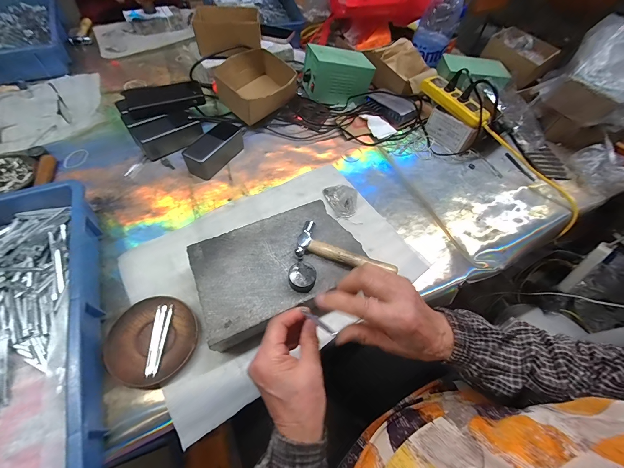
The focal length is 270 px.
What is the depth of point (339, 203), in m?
0.533
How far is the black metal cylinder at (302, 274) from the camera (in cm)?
37.8
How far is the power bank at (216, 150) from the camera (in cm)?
56.2
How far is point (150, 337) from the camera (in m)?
0.369
